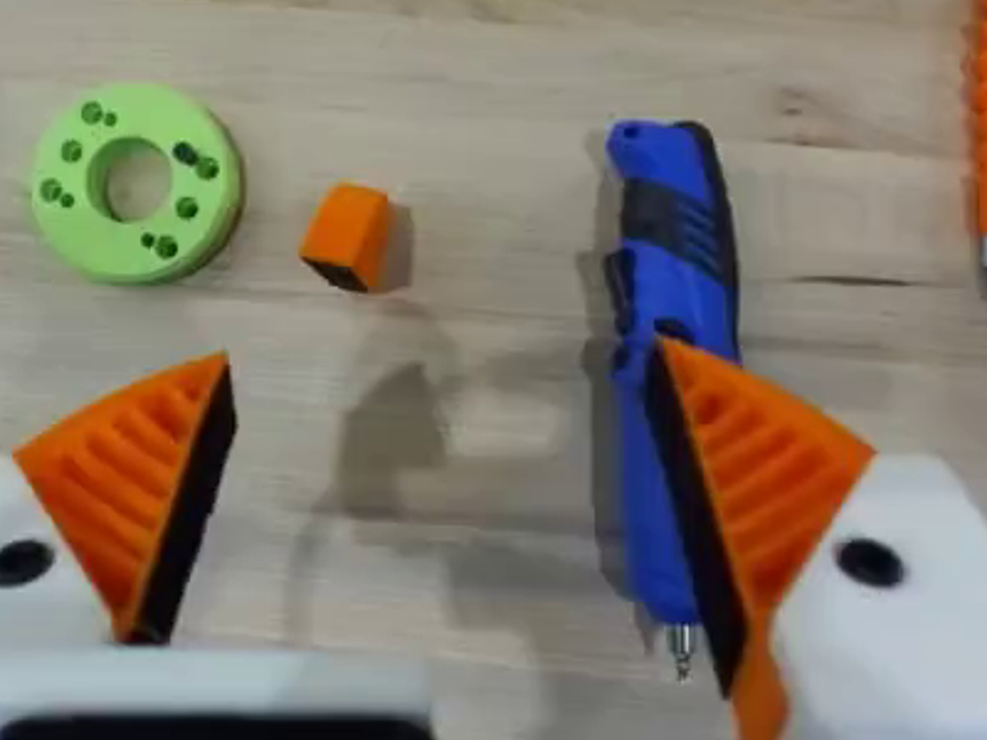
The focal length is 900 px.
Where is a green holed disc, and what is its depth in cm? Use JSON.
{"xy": [151, 250], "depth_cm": 39.0}
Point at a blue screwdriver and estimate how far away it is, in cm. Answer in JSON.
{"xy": [672, 262], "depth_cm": 36.3}
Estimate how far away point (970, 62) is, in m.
0.402
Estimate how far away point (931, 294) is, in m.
0.394
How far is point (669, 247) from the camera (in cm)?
36.4
